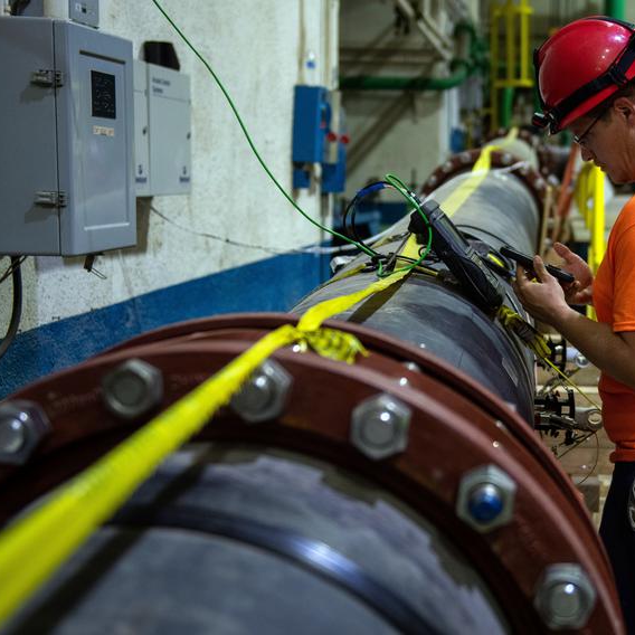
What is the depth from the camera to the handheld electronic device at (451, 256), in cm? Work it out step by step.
Edges: (415, 209), (501, 306)
Real size across the view ≈ 21.7 cm
Apparent size = √((501 - 415)² + (306 - 209)²) = 130 px
Focal length ≈ 950 px
Distance = focal length · real size / apparent size = 950 · 21.7 / 130 = 158.6 cm
